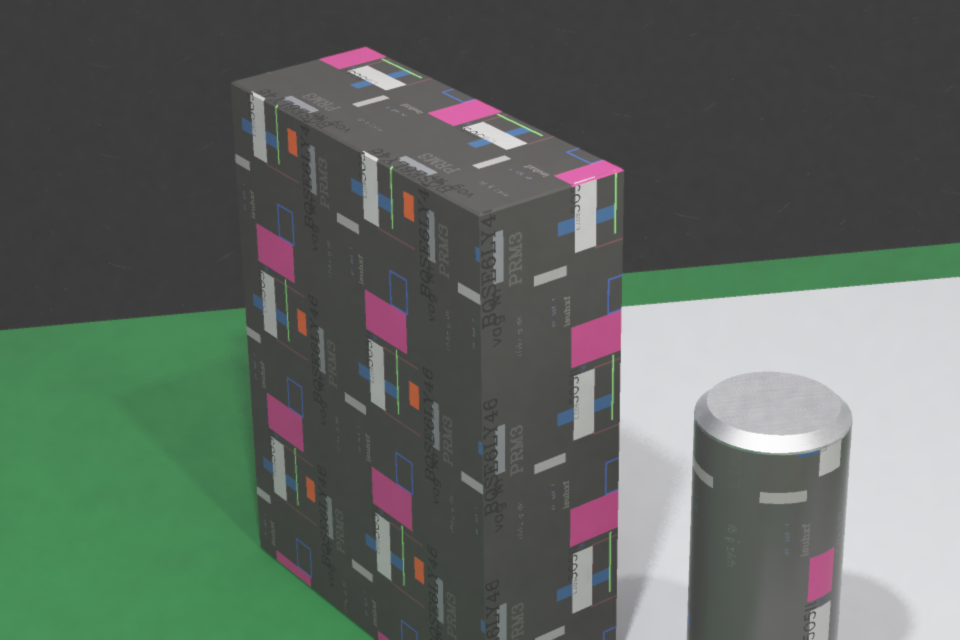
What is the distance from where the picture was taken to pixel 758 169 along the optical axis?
3.15 m

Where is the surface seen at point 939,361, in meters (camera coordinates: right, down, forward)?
(0.217, 0.020, 1.090)

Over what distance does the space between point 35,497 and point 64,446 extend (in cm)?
4.4

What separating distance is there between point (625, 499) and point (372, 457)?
167 mm

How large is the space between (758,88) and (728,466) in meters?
2.71

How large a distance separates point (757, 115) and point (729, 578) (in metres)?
2.59

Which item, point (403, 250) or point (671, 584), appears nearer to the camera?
point (403, 250)

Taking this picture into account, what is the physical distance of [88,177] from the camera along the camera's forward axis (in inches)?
124.20

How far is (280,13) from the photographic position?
12.310ft

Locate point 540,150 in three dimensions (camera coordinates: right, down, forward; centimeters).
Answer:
(2.1, -5.8, 79.5)

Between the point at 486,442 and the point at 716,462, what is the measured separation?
79 millimetres

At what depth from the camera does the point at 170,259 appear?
9.565 feet

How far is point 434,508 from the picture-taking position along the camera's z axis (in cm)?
82.4

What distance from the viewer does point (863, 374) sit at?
1079 mm

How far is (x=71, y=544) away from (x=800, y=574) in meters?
0.33

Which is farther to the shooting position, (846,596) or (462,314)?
(846,596)

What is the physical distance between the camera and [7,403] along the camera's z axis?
1.06 m

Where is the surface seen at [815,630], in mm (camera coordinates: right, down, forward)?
(115, 107, 793)

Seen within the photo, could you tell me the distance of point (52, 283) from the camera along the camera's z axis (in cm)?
285.7

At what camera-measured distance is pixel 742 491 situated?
76.6 centimetres
